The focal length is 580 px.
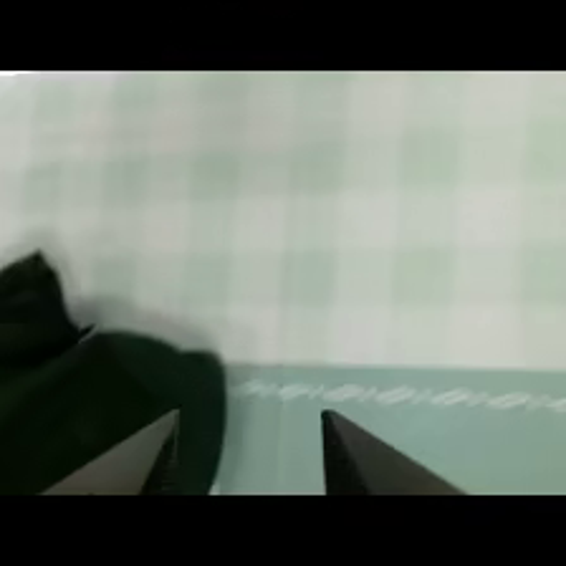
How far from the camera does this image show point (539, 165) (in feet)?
1.266

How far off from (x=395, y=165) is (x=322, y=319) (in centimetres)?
12.3

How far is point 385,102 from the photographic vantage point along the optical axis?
0.425 metres

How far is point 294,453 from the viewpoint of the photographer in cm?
40.8

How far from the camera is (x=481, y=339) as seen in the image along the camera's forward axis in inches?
15.02

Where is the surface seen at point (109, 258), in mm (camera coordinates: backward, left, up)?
(-480, 113, 46)

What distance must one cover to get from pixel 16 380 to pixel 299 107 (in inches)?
12.21

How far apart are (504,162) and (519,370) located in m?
0.140

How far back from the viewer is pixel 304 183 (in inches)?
17.17

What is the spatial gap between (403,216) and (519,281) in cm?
8.8

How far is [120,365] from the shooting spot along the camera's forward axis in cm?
44.1

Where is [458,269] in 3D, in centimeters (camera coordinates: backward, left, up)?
(-39.3, -14.4, 3.1)

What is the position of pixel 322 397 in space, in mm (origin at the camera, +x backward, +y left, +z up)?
(-409, -54, -59)

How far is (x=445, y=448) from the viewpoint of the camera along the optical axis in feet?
1.242

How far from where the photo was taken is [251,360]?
1.408 ft

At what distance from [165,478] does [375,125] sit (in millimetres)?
336

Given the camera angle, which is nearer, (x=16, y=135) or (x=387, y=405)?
(x=387, y=405)

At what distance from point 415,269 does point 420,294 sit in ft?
0.060

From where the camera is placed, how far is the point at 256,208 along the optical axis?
0.445 metres
